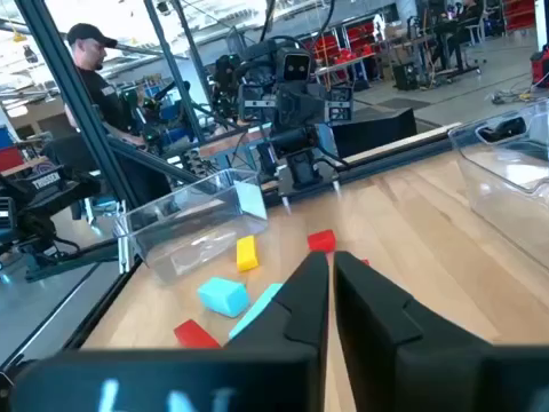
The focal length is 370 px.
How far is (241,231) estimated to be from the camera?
2.224 feet

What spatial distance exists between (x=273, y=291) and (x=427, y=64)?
18.158 feet

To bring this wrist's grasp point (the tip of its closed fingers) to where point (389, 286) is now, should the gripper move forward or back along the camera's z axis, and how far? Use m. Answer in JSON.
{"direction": "back", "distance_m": 0.030}

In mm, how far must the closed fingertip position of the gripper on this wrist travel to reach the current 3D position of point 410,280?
318

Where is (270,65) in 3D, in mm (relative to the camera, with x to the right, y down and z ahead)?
(-6, -237, 626)

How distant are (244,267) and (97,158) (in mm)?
392

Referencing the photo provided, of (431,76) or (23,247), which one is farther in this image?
(431,76)

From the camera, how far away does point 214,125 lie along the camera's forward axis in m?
2.25

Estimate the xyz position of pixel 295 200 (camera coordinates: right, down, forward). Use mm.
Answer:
(44, -11, 748)

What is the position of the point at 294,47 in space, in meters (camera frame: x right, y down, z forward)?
(0.034, -0.263, 0.613)

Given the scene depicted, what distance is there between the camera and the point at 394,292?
7.5 cm

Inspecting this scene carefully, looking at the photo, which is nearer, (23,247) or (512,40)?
(23,247)

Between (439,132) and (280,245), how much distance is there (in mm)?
504

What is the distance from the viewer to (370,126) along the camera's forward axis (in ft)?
8.50

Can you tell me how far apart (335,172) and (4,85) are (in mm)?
4645

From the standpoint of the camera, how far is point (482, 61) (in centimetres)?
517.2

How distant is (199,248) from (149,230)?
0.327 ft

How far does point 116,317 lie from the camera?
0.54 m

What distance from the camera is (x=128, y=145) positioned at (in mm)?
737

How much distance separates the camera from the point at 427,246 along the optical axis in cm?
44.1

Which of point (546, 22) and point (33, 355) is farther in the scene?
point (546, 22)

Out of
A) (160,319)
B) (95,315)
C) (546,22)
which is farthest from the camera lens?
(546,22)

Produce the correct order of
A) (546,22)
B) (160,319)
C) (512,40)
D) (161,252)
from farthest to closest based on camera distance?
(512,40), (546,22), (161,252), (160,319)

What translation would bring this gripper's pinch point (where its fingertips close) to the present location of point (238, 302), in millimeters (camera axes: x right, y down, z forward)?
(-60, 97, 339)

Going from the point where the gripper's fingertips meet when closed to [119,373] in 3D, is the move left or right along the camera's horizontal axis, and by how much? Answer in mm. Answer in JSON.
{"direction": "left", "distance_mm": 33}

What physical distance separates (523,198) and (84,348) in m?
0.60

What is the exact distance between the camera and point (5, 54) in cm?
402.2
